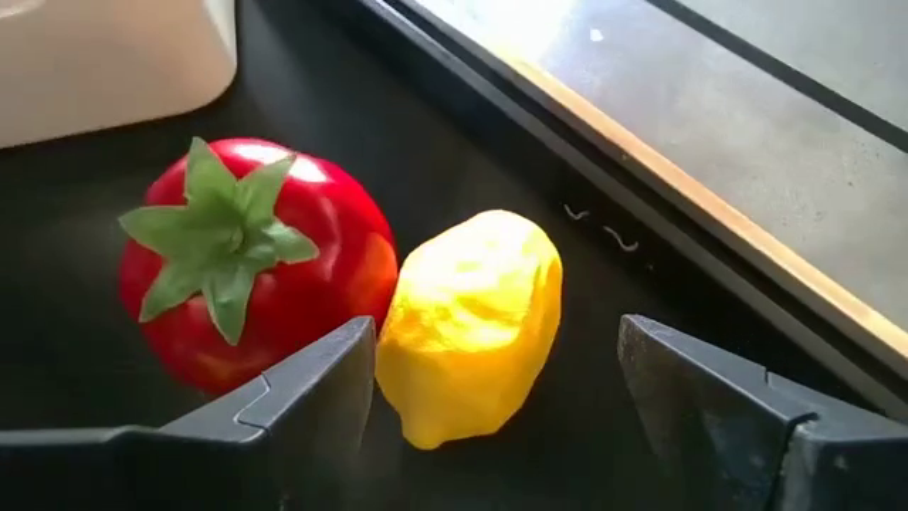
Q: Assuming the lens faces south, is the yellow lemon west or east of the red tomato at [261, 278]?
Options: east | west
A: west
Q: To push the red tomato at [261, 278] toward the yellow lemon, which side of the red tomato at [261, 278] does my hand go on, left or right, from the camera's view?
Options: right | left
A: left
